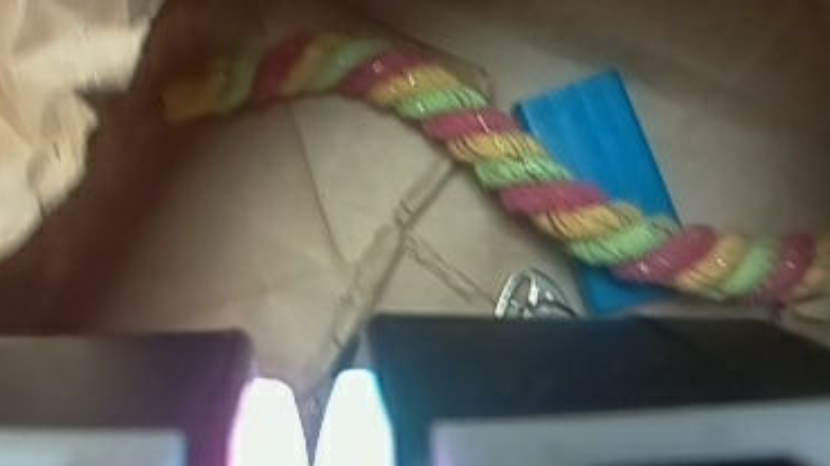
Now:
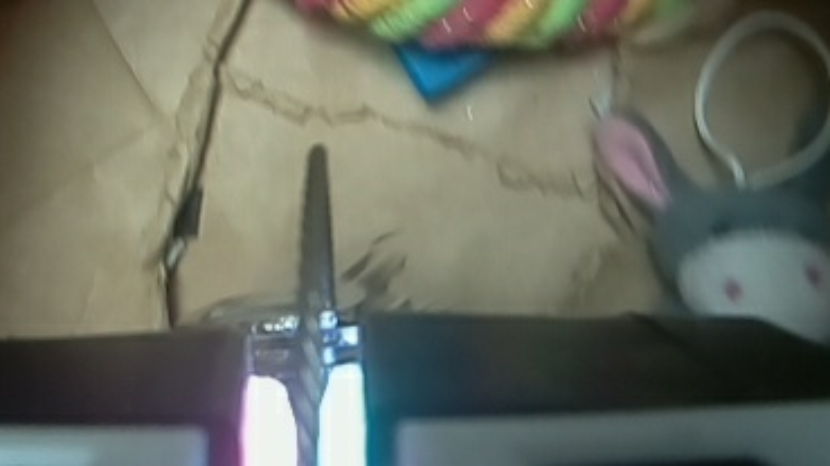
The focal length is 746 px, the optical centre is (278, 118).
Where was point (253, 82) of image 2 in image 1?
[433, 253]
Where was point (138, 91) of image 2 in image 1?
[325, 233]
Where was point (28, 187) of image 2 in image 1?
[202, 294]
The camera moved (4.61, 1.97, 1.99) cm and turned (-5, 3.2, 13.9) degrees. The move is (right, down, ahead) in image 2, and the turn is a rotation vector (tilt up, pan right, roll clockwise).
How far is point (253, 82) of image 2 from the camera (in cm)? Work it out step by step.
Match in image 1: (433, 253)
Lens distortion: small
Without the rotation = (433, 253) rotated by (5, -3.2, -13.9) degrees = (409, 151)
Parallax in x = 409 - 253 = 156 px
Pixels from centre = 409 - 278 = 131 px
Depth = (focal length × move right - pixels from centre × move ahead) / parallax = (746 × 4.61 - 131 × 1.99) / 156 = (3439.06 - 260.69) / 156 = 3178.37 / 156 = 20.4 cm
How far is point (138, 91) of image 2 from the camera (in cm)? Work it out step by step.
Match in image 1: (325, 233)
Lens distortion: small
Without the rotation = (325, 233) rotated by (5, -3.2, -13.9) degrees = (302, 158)
Parallax in x = 302 - 138 = 164 px
Pixels from centre = 302 - 278 = 24 px
Depth = (focal length × move right - pixels from centre × move ahead) / parallax = (746 × 4.61 - 24 × 1.99) / 164 = (3439.06 - 47.76) / 164 = 3391.3 / 164 = 20.7 cm
